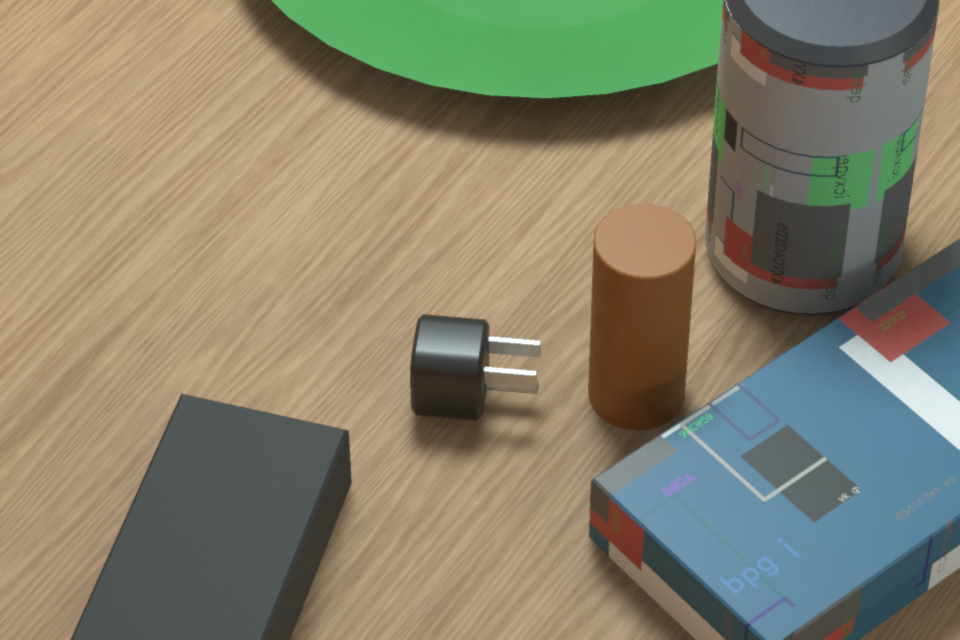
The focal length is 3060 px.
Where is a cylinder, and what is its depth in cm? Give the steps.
Position in the image: (640, 315)
Endpoints: (591, 315), (690, 318)
Size in pixels = √((690 − 591)² + (318 − 315)²) = 99 px
Physical size ≈ 3.1 cm
Depth = focal length × physical size / size in pixels = 3060 × 3.1 / 99 = 95.8 cm
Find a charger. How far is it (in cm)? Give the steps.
Position in the image: (463, 367)
Endpoints: (410, 364), (536, 374)
Size in pixels = √((536 − 410)² + (374 − 364)²) = 126 px
Physical size ≈ 4.0 cm
Depth = focal length × physical size / size in pixels = 3060 × 4.0 / 126 = 97.1 cm
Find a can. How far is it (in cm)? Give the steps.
Position in the image: (815, 147)
Endpoints: (712, 145), (915, 161)
Size in pixels = √((915 − 712)² + (161 − 145)²) = 204 px
Physical size ≈ 6.4 cm
Depth = focal length × physical size / size in pixels = 3060 × 6.4 / 204 = 96.0 cm
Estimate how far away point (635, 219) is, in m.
0.937
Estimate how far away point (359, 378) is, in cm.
99.2
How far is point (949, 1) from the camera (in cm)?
110.8
